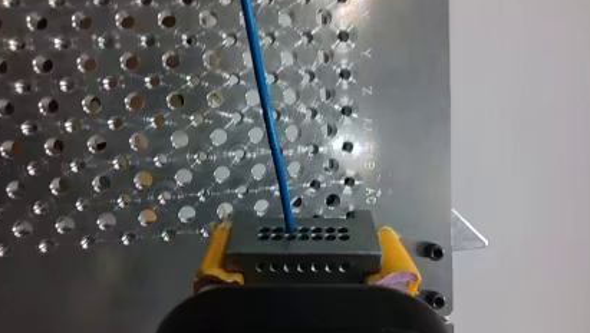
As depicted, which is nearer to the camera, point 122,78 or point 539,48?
point 122,78

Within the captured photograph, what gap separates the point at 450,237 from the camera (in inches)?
10.11

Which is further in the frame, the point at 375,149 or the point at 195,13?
the point at 375,149

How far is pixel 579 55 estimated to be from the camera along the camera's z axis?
276mm

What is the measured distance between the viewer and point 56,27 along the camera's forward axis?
0.692 ft

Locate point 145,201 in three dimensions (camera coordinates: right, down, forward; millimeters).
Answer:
(-78, 18, 226)

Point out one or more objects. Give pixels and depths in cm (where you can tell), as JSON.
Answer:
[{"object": "blue cable", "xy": [269, 106]}, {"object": "perforated table", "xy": [99, 137], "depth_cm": 21.9}]

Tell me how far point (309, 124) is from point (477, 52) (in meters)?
0.115

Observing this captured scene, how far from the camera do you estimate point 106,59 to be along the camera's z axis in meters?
0.216

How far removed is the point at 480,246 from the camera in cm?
28.1

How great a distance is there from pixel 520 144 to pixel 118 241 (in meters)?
0.247

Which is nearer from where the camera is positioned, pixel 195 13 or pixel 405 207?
pixel 195 13

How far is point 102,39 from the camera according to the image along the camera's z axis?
0.215m

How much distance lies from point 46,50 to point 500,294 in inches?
11.96

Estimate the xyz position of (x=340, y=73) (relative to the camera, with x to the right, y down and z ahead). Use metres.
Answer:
(0.025, -0.050, 0.236)

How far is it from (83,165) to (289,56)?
0.119 meters

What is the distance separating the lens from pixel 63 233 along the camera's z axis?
0.220 meters

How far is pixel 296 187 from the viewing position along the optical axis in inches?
9.38
